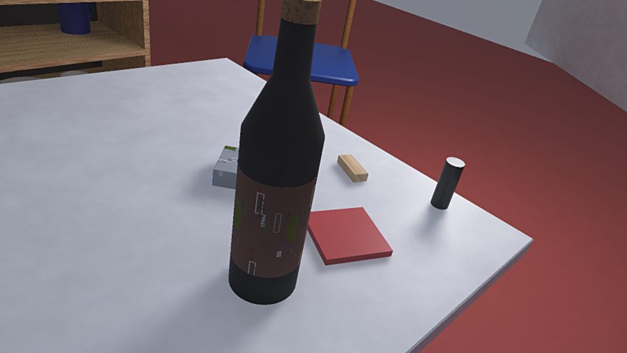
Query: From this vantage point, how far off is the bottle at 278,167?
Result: The camera is 0.372m from the bottle at 278,167.
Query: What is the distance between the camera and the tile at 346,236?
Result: 0.565m, roughly.
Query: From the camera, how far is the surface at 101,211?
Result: Somewhere near 0.545m.
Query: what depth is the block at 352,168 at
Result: It's 0.701m away.
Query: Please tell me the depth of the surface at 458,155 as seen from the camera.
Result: It's about 2.304m away.
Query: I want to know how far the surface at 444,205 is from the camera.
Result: Maybe 0.666m.
